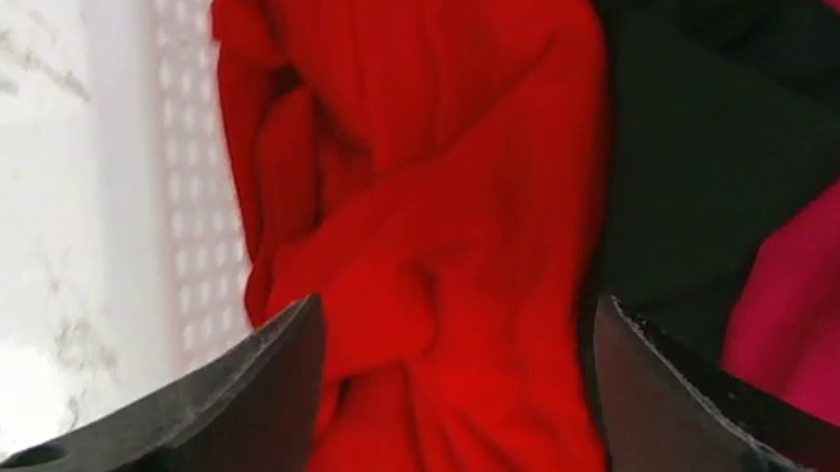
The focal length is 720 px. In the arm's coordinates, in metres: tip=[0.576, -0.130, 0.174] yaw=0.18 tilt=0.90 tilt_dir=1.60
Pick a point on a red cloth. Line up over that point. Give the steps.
Red cloth: at (415, 50)
Where the gripper would land: (413, 291)
Offset right in the image ~ 0.002 m
Offset up in the image ~ 0.078 m
Image right, in the arm's axes = (cos(yaw), sin(yaw)) = (cos(0.18), sin(0.18)) = (0.984, 0.179)
Image up, in the arm's axes = (-sin(yaw), cos(yaw)) = (-0.179, 0.984)
Move = offset right * image right + offset up * image up = 0.002 * (0.984, 0.179) + 0.078 * (-0.179, 0.984) = (-0.012, 0.077) m
New position = tip + move = (0.576, -0.130) + (-0.012, 0.077) = (0.564, -0.053) m
Distance to move = sqrt((-0.012)**2 + 0.077**2) = 0.078 m
Already lined up (within 0.02 m)? 0.078 >= 0.02, so no
